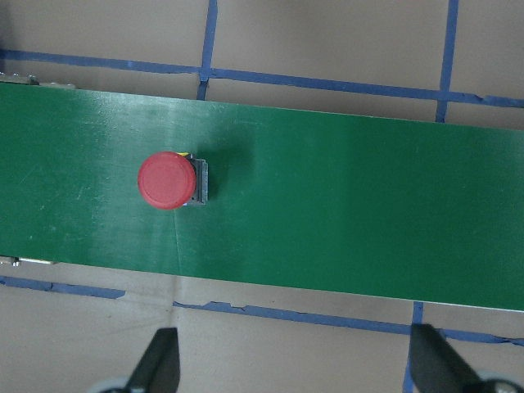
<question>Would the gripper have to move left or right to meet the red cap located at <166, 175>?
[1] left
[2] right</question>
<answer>1</answer>
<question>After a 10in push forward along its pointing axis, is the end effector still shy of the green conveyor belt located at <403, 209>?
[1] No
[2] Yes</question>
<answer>1</answer>
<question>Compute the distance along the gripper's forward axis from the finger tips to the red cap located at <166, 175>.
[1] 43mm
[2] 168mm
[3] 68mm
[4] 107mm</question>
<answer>4</answer>
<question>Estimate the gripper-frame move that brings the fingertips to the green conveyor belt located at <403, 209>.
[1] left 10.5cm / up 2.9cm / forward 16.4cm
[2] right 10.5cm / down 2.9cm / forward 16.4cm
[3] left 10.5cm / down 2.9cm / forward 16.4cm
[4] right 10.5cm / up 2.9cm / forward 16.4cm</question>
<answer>4</answer>
